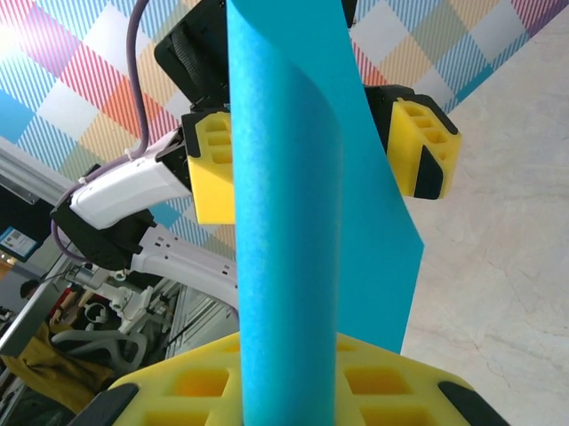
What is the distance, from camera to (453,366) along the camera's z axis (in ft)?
1.340

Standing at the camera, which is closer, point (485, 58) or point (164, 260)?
point (164, 260)

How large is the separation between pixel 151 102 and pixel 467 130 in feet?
1.937

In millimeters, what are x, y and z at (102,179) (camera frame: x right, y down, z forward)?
(-206, -40, 403)

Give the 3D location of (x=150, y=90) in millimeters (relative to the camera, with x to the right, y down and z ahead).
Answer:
(-242, -232, 648)

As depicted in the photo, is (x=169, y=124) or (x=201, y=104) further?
(x=169, y=124)

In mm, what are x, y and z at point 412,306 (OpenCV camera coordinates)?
(190, 133, 499)

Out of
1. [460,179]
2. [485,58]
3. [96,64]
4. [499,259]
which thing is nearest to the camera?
[499,259]

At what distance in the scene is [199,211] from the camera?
0.543 ft

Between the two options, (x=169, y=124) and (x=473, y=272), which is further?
(x=169, y=124)

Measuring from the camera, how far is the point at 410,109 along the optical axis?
7.76 inches

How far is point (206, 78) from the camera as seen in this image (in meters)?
0.260

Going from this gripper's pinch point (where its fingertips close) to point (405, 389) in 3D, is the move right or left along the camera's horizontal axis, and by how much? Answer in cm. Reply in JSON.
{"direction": "right", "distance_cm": 2.2}

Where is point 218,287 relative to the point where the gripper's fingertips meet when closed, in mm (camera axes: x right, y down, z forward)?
(-90, 69, 406)

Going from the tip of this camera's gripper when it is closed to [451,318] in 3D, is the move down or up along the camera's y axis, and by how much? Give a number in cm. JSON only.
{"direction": "down", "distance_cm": 9.9}

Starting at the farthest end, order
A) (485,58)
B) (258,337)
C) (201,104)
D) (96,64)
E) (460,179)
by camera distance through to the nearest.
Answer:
(485,58)
(96,64)
(460,179)
(201,104)
(258,337)

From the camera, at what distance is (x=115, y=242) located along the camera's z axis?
0.454m

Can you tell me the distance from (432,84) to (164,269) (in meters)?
0.656

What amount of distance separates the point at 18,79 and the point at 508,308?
2.768ft

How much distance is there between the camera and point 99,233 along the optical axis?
17.31 inches

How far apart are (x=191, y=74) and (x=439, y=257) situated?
1.413 feet

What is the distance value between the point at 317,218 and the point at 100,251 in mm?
479

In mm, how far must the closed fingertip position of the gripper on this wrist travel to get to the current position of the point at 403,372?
34

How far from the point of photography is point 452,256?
500 mm

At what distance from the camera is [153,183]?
366 mm

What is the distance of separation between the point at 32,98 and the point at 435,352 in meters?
0.786

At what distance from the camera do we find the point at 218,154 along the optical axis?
16.2 centimetres
